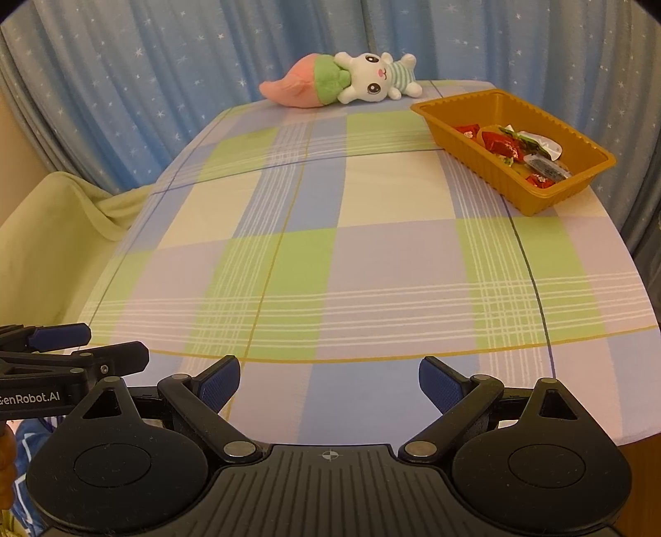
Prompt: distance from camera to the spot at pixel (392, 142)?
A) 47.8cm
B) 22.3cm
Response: A

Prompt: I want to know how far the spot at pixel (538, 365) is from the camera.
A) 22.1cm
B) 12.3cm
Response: A

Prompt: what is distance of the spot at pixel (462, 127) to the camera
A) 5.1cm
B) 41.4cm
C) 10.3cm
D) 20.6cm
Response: B

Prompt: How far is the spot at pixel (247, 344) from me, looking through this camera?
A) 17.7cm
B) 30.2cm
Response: B

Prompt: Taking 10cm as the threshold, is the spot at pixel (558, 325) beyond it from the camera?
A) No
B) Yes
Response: B

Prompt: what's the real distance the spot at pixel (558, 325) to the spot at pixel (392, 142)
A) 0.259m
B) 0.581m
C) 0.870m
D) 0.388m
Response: D

